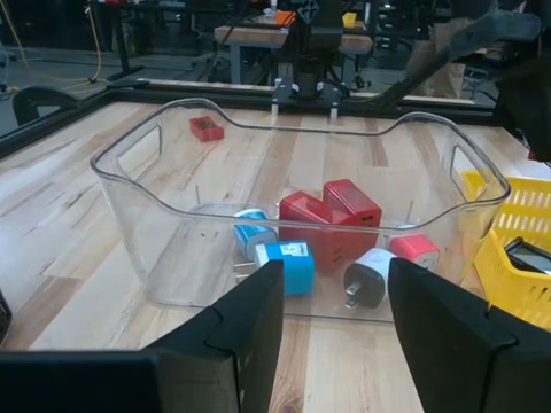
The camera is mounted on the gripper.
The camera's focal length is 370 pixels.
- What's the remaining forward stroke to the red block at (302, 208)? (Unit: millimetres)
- About 191 millimetres along the axis.
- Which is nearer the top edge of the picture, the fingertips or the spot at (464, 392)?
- The fingertips are closer to the top edge than the spot at (464, 392).
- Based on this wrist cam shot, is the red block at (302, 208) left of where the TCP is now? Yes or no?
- yes
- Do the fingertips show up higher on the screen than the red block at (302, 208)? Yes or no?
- No.
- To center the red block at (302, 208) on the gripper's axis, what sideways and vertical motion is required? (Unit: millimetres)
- The gripper should go 14 millimetres left and 47 millimetres down.
